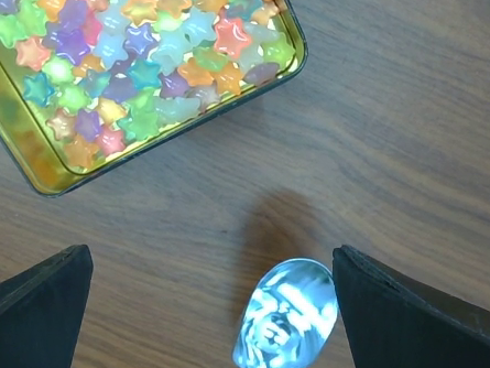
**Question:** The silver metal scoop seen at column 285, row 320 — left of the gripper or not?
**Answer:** No.

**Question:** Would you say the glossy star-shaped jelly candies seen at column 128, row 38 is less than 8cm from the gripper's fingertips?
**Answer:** No.

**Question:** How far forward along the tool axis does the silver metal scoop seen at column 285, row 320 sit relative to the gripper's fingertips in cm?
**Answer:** Roughly 2.9cm.

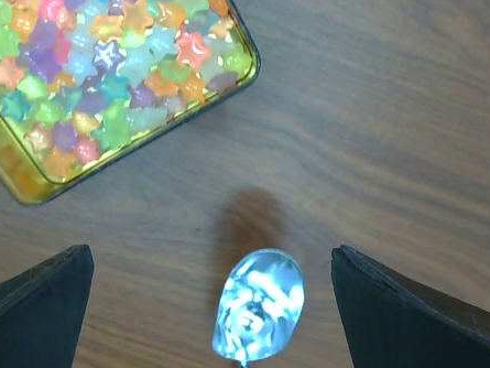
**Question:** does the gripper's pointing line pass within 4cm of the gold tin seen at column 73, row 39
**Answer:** No.

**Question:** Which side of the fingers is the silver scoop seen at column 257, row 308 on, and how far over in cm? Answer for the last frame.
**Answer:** 3.1cm to the right.

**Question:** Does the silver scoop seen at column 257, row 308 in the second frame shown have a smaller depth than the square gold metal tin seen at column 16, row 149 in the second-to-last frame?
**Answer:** No.

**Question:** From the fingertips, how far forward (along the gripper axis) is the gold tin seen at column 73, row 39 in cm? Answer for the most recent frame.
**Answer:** Roughly 17.2cm.

